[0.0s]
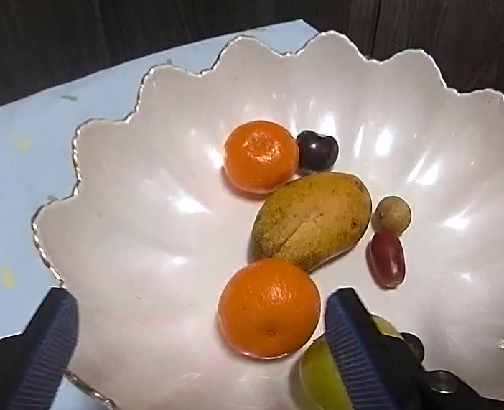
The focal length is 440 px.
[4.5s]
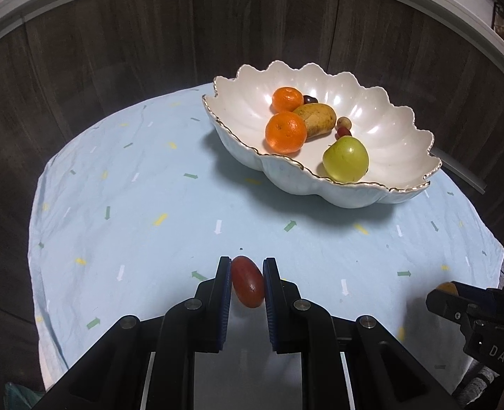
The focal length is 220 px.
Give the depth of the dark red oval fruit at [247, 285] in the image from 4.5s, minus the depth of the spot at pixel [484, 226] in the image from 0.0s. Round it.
-0.14 meters
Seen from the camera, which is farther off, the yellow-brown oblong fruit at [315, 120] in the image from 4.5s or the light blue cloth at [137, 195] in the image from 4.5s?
the yellow-brown oblong fruit
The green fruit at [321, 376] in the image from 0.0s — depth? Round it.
~0.17 meters
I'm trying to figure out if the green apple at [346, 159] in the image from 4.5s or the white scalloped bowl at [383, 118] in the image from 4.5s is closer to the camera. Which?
the green apple
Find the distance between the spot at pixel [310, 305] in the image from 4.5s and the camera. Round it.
~0.07 meters
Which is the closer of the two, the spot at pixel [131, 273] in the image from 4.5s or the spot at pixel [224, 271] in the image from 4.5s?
the spot at pixel [224, 271] in the image from 4.5s
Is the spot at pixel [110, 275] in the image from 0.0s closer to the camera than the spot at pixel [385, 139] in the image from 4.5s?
yep
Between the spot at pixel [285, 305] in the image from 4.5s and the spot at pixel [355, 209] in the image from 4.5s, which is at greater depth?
the spot at pixel [355, 209] in the image from 4.5s
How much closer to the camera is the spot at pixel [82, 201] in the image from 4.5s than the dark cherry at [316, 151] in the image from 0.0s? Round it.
0.08 meters
